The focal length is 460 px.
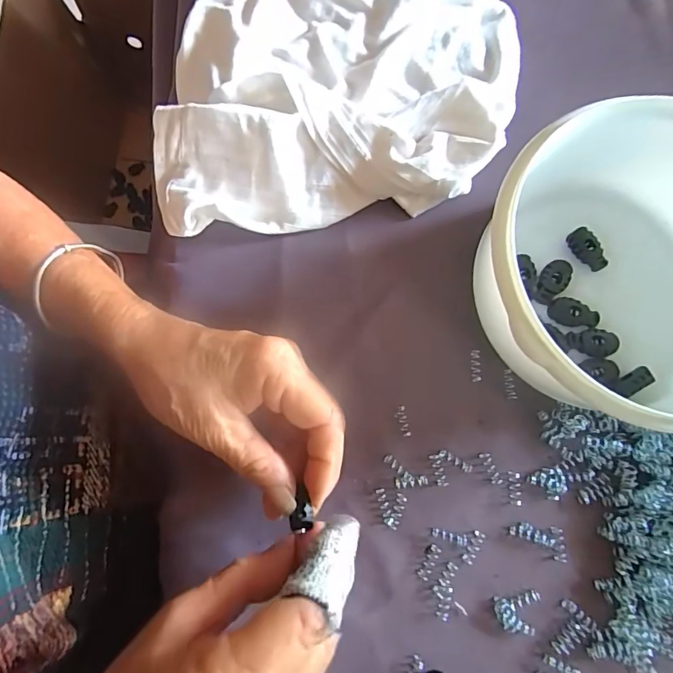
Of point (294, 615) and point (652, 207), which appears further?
point (652, 207)

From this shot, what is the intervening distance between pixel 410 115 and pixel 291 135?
0.07m

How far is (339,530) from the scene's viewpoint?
0.643 ft

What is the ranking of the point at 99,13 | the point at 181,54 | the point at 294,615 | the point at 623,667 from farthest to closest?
1. the point at 99,13
2. the point at 181,54
3. the point at 623,667
4. the point at 294,615

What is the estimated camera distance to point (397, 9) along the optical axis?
27.8 cm

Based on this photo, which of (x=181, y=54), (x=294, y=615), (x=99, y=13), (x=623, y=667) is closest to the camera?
(x=294, y=615)

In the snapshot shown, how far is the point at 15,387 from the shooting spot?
230 mm

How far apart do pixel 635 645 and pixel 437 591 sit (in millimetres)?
108

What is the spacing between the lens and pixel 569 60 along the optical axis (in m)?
0.34

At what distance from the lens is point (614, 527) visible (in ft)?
0.85

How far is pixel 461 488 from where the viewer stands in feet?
0.88

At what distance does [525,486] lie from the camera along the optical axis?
0.881ft

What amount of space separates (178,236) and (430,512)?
0.732ft

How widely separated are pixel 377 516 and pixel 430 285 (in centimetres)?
13.9

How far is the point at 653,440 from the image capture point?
0.26m

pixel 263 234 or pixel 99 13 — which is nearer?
pixel 263 234

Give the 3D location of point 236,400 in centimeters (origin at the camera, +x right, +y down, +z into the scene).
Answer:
(-4.8, 3.0, 22.0)

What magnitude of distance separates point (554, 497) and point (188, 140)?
300mm

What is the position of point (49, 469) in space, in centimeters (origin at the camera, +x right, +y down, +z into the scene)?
(-16.1, 7.4, 25.7)

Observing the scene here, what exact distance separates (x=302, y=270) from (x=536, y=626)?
0.783 ft

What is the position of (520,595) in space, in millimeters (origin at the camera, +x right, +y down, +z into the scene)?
(101, 143, 256)

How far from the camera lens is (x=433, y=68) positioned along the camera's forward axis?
283 millimetres

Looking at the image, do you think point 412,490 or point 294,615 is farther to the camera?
point 412,490
